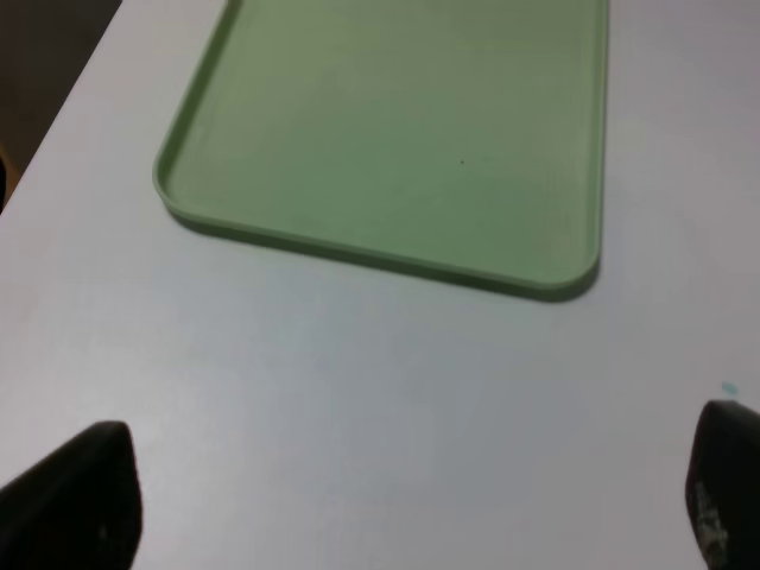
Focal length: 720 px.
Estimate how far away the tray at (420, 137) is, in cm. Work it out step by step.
Real span ~ 27.5 cm
Edge pixels: (167, 136), (602, 149)
Span in the image = sqrt((602 - 167)**2 + (149 - 136)**2) = 435 px
Depth = focal length * real span / span in the image = 720 * 27.5 / 435 = 45.5 cm
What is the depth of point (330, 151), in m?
0.456
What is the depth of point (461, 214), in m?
0.438
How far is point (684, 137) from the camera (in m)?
0.489
